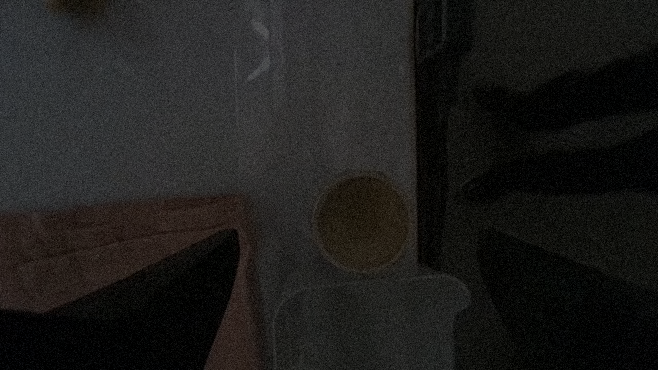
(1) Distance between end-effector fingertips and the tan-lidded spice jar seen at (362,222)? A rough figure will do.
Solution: 8 cm
